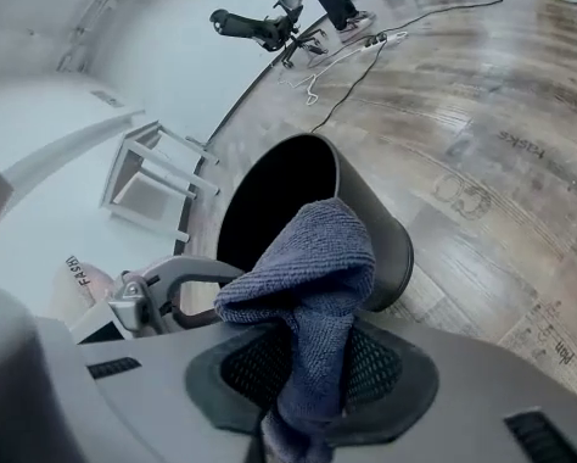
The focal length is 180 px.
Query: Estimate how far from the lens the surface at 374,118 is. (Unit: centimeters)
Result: 46.6 centimeters.
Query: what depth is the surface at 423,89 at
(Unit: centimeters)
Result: 36.0 centimeters.
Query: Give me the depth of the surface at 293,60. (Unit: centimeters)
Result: 168.0 centimeters.
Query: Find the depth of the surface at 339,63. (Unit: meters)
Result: 0.800 meters.
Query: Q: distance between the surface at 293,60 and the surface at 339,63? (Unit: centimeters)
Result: 139.1 centimeters.
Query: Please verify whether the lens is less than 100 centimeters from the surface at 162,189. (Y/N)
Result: N.
